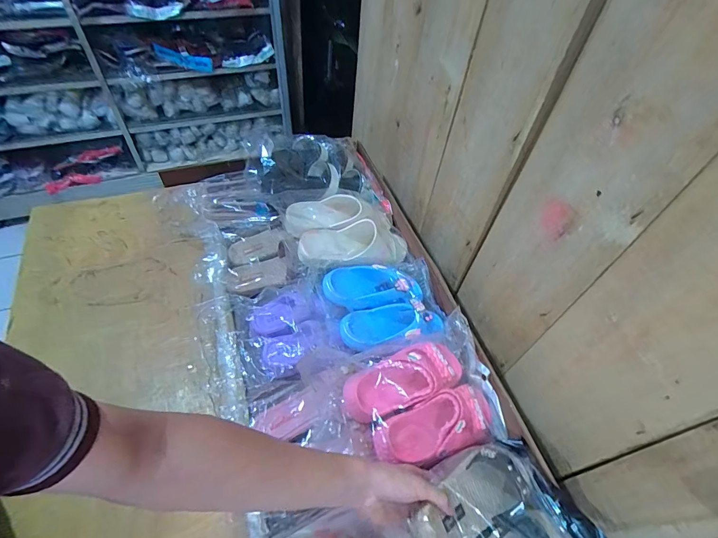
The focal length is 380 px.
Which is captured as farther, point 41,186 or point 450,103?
point 41,186

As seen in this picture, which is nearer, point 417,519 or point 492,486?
point 417,519

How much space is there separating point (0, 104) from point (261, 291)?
147.6 centimetres

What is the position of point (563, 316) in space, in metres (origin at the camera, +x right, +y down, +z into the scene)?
(0.322, 0.074, 0.592)

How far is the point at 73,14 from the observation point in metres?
1.206

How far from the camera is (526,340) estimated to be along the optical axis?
0.689 m

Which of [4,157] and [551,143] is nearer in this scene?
[551,143]

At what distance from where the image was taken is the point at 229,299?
71.0cm

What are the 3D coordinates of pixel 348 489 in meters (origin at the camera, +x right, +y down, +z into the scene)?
(-0.012, 0.253, 0.431)

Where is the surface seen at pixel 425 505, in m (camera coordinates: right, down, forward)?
(0.081, 0.289, 0.459)

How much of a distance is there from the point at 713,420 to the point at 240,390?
2.072ft

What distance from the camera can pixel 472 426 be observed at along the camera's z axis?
588 millimetres

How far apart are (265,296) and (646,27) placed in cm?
65.9

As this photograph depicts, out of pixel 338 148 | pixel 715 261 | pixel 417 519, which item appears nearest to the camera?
pixel 715 261

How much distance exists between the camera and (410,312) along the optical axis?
2.420 ft

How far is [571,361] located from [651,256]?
22.0 centimetres

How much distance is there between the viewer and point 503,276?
70.7cm

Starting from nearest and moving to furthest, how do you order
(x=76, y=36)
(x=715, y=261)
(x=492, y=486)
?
(x=715, y=261) < (x=492, y=486) < (x=76, y=36)

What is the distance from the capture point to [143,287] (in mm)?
773

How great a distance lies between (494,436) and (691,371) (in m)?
0.296

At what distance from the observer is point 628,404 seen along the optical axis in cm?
51.2

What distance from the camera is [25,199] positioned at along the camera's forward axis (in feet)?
5.413

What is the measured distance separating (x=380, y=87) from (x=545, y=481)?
102.1 cm
